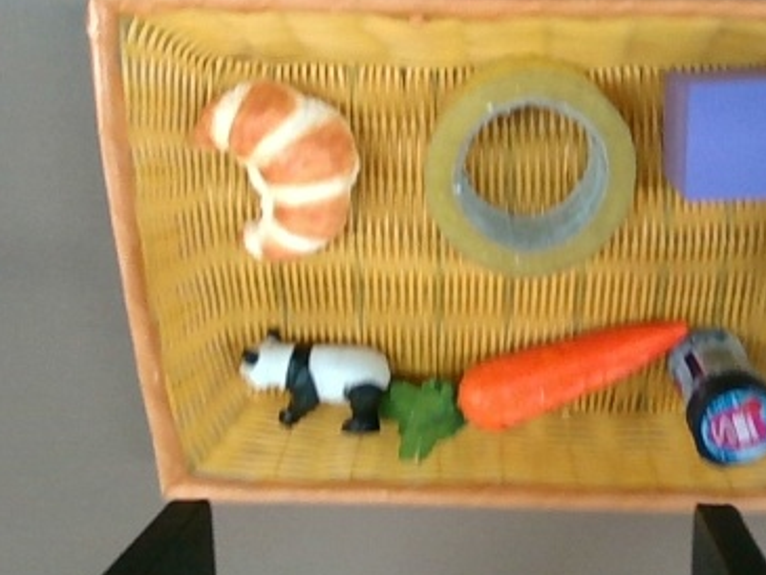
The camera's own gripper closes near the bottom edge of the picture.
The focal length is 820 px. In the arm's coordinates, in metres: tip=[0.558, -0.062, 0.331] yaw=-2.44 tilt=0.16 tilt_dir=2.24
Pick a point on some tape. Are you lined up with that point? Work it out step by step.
Tape: at (513, 244)
Going straight down, the gripper lands at: (486, 234)
Error right in the picture ≈ 0.014 m
Error up in the picture ≈ -0.007 m
Picture right, in the arm's axes = (cos(yaw), sin(yaw)) = (cos(-2.44), sin(-2.44)) = (-0.764, -0.645)
Picture up, in the arm's axes = (-sin(yaw), cos(yaw)) = (0.645, -0.764)
Move = error right * picture right + error up * picture up = 0.014 * (-0.764, -0.645) + (-0.007) * (0.645, -0.764) = (-0.015, -0.004) m
Goal = tip + move = (0.558, -0.062) + (-0.015, -0.004) = (0.543, -0.066) m
Length of the move = sqrt((-0.015)^2 + (-0.004)^2) = 0.016 m
Lined up (within 0.02 m)? 0.016 < 0.02, so yes
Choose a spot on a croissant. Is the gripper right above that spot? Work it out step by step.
Croissant: at (294, 145)
Going straight down, the gripper lands at: (486, 234)
Error right in the picture ≈ -0.099 m
Error up in the picture ≈ 0.049 m
Picture right, in the arm's axes = (cos(yaw), sin(yaw)) = (cos(-2.44), sin(-2.44)) = (-0.764, -0.645)
Picture up, in the arm's axes = (-sin(yaw), cos(yaw)) = (0.645, -0.764)
Move = error right * picture right + error up * picture up = -0.099 * (-0.764, -0.645) + 0.049 * (0.645, -0.764) = (0.107, 0.026) m
Goal = tip + move = (0.558, -0.062) + (0.107, 0.026) = (0.665, -0.036) m
Length of the move = sqrt(0.107^2 + 0.026^2) = 0.110 m
Lined up (within 0.02 m)? 0.110 >= 0.02, so no
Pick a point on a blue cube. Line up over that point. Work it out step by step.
Blue cube: at (737, 129)
Going straight down, the gripper lands at: (486, 234)
Error right in the picture ≈ 0.126 m
Error up in the picture ≈ 0.056 m
Picture right, in the arm's axes = (cos(yaw), sin(yaw)) = (cos(-2.44), sin(-2.44)) = (-0.764, -0.645)
Picture up, in the arm's axes = (-sin(yaw), cos(yaw)) = (0.645, -0.764)
Move = error right * picture right + error up * picture up = 0.126 * (-0.764, -0.645) + 0.056 * (0.645, -0.764) = (-0.060, -0.124) m
Goal = tip + move = (0.558, -0.062) + (-0.060, -0.124) = (0.498, -0.186) m
Length of the move = sqrt((-0.060)^2 + (-0.124)^2) = 0.138 m
Lined up before the move (within 0.02 m)? 0.138 >= 0.02, so no
